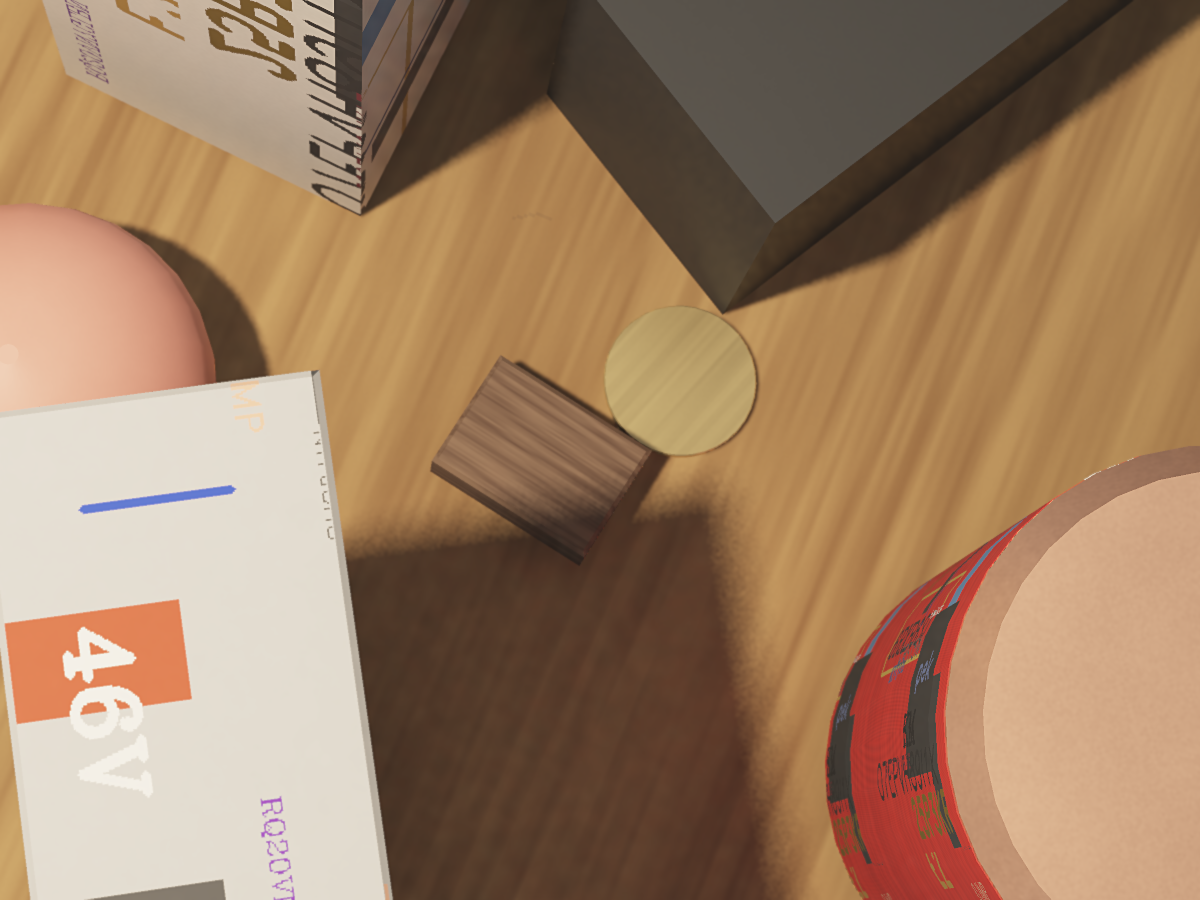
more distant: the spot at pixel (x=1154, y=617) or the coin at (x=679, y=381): the coin at (x=679, y=381)
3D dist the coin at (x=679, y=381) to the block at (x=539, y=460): 30 millimeters
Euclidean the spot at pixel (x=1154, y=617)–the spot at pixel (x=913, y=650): 46 millimeters
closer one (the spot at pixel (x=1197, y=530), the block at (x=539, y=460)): the spot at pixel (x=1197, y=530)
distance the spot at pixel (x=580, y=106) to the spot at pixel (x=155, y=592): 189 millimeters
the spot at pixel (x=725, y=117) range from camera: 445 millimeters
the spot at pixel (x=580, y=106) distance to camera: 496 millimeters
